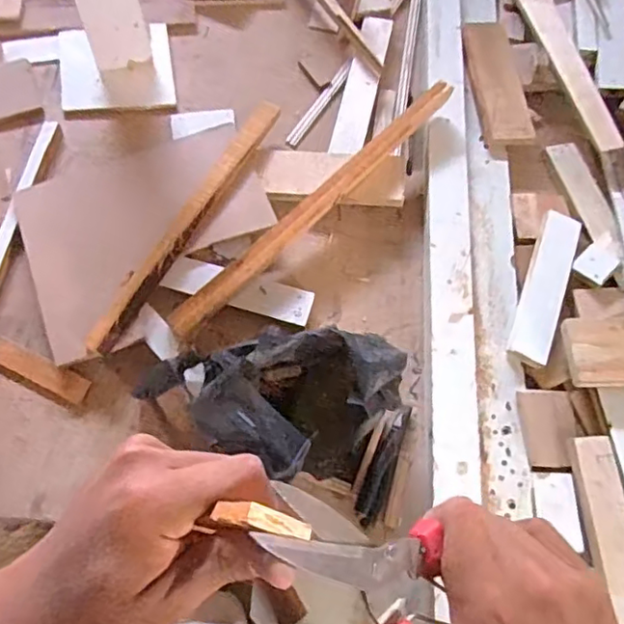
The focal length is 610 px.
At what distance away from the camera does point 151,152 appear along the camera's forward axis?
81.8cm

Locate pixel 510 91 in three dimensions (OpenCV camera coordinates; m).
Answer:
(0.296, -0.329, 0.901)

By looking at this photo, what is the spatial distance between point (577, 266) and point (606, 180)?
0.150 metres

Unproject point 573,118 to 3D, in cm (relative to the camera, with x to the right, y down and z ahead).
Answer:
(38.0, -28.2, 88.1)

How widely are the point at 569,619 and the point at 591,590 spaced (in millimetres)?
28

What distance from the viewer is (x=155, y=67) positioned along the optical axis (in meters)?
0.897

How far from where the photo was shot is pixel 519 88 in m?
0.905

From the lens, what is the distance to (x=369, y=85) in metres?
0.905

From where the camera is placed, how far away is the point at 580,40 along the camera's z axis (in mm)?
952

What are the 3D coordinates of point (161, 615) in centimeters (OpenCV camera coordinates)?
(-6.2, 12.5, 24.8)

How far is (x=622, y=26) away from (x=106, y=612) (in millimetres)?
1073

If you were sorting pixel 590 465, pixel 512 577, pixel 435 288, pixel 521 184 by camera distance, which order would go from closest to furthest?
pixel 512 577, pixel 590 465, pixel 435 288, pixel 521 184

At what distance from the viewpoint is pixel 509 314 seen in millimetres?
764

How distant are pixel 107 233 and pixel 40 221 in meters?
0.087

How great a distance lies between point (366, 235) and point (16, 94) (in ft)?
1.769

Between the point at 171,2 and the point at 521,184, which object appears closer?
the point at 521,184

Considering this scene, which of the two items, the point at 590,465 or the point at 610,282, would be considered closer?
the point at 590,465

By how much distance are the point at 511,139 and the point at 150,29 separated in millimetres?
566

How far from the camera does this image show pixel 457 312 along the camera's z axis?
739mm

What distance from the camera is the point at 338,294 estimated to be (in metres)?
0.781

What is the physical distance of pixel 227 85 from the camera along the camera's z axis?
0.913 m

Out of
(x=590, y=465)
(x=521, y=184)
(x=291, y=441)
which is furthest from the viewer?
(x=521, y=184)

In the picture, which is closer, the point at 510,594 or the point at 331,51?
the point at 510,594
